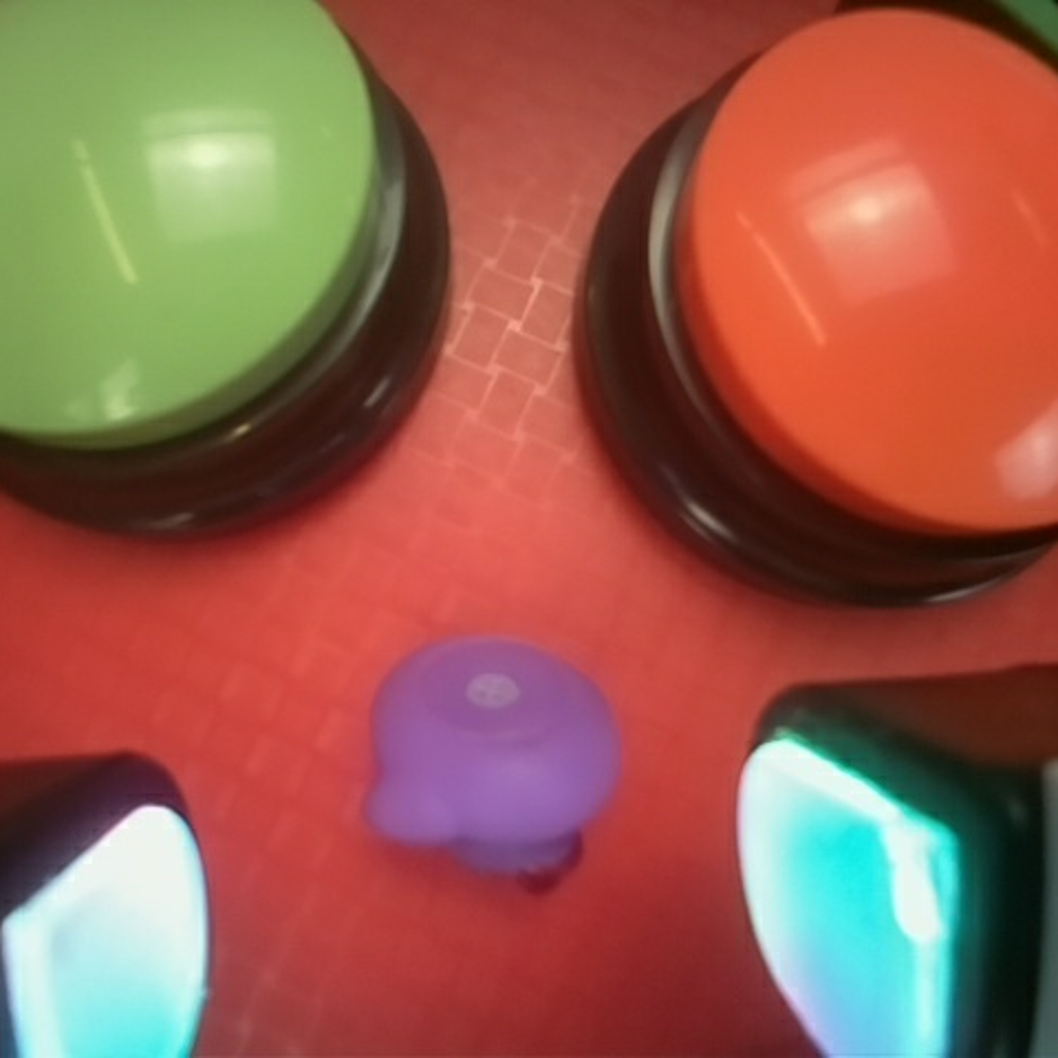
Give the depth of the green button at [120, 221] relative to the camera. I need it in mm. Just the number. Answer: 84
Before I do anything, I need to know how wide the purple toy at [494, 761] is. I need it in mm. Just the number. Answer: 30
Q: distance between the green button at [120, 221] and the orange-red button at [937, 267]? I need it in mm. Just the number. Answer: 96
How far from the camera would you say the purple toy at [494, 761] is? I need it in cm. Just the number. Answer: 8.2
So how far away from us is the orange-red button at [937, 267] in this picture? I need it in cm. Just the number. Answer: 8.2
